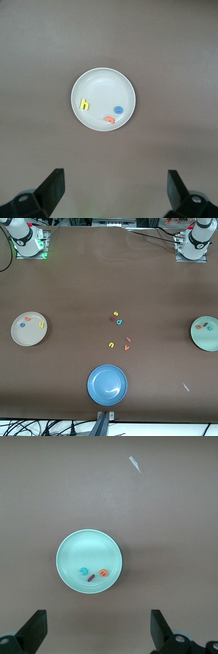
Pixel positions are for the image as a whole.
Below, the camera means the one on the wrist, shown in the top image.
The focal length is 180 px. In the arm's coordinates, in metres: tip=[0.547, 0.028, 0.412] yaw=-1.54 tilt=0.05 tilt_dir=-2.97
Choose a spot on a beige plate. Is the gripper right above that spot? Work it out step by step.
Beige plate: at (102, 84)
Going straight down, the gripper lands at: (123, 107)
Error right in the image: about -0.066 m
Error up in the image: about 0.074 m
Image right, in the arm's axes = (cos(yaw), sin(yaw)) = (cos(-1.54), sin(-1.54)) = (0.031, -1.000)
Image up, in the arm's axes = (-sin(yaw), cos(yaw)) = (1.000, 0.031)
Move = error right * image right + error up * image up = -0.066 * (0.031, -1.000) + 0.074 * (1.000, 0.031) = (0.072, 0.068) m
Goal = tip + move = (0.547, 0.028) + (0.072, 0.068) = (0.619, 0.096) m
Distance to move = sqrt(0.072^2 + 0.068^2) = 0.099 m
Lined up (within 0.02 m)? 0.099 >= 0.02, so no
